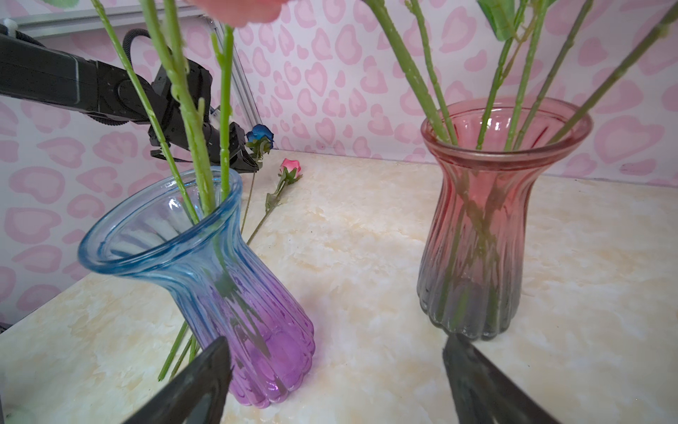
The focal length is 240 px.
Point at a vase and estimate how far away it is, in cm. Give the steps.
Location: (267, 321)
Endpoints: (132, 195), (313, 352)
Apparent size = √((313 - 132)² + (352 - 195)²) = 240 px
True size ≈ 22.1 cm
Distance = focal length × true size / apparent size = 240 × 22.1 / 240 = 22.1 cm
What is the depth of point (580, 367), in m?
0.228
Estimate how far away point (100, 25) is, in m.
0.486
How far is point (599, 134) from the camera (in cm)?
40.5
